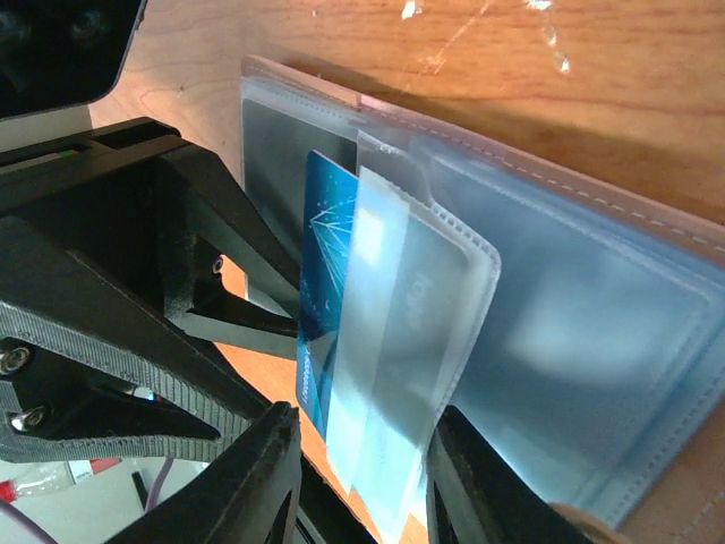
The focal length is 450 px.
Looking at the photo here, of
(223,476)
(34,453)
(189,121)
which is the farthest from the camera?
(189,121)

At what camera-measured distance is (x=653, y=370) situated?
0.072 meters

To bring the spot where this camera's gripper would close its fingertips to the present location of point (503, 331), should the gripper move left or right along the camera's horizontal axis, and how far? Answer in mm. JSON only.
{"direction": "right", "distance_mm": 27}

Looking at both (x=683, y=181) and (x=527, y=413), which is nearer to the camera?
(x=683, y=181)

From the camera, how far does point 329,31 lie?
12.1 centimetres

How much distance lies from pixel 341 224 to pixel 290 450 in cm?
4.8

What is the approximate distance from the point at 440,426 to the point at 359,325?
0.029m

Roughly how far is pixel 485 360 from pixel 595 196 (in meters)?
0.040

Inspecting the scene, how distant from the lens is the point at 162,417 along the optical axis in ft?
0.366

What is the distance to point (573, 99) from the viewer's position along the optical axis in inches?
2.98

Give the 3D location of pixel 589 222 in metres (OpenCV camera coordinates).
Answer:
(0.038, -0.008, 0.074)

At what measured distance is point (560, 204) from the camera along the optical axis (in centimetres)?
7.8

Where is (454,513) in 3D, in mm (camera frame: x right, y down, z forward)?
(16, 41, 74)

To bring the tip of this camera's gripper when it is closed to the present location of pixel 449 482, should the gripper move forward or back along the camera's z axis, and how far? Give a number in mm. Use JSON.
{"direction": "back", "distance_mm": 19}

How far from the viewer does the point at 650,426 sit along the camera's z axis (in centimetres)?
7.5

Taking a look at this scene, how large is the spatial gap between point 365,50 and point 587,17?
5.6cm

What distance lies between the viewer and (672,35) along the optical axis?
63 mm

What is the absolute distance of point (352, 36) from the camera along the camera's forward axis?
0.114 meters

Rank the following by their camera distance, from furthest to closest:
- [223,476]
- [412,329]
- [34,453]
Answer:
[34,453] > [412,329] > [223,476]

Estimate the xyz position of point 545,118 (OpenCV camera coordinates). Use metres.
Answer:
(0.034, -0.028, 0.081)

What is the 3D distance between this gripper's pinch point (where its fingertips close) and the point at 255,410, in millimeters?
25

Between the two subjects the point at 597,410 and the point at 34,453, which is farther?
the point at 34,453

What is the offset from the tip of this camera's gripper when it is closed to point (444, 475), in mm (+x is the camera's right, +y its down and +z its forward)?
(13, 4, -16)

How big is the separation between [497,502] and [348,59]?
0.352 feet

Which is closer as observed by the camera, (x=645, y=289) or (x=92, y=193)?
(x=645, y=289)

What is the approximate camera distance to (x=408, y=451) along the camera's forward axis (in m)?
0.096

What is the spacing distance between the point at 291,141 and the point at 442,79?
55 millimetres
